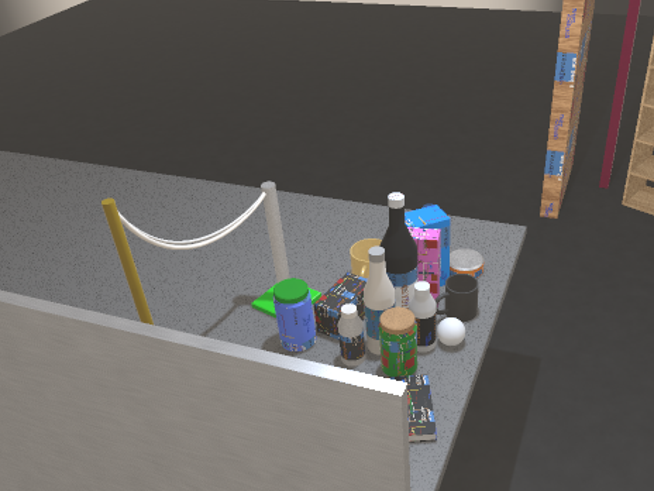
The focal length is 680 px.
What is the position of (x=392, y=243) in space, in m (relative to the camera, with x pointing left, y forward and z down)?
(-0.124, 1.287, -0.004)

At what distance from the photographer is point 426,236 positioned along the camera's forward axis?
1356 millimetres

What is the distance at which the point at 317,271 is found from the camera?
1599mm

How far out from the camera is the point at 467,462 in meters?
1.83

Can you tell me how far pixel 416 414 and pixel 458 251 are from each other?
48.8cm

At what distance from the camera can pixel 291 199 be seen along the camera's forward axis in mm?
1892

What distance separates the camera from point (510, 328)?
89.43 inches

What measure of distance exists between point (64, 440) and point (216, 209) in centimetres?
88.7

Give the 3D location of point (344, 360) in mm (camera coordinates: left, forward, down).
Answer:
(-34, 1325, 225)

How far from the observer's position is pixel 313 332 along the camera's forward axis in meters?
1.37

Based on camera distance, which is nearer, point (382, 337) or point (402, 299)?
point (382, 337)

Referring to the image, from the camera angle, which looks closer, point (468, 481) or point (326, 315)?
point (326, 315)

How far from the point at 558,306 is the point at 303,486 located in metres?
1.67

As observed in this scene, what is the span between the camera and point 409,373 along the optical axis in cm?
127.4

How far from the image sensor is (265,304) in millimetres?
1490

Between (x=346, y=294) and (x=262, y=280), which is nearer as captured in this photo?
(x=346, y=294)

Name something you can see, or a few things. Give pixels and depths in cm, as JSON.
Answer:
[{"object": "bottle", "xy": [351, 336], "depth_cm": 128.1}, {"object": "jar", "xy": [295, 315], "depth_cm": 131.4}, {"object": "box", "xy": [337, 298], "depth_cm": 138.6}]

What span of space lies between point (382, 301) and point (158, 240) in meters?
0.41
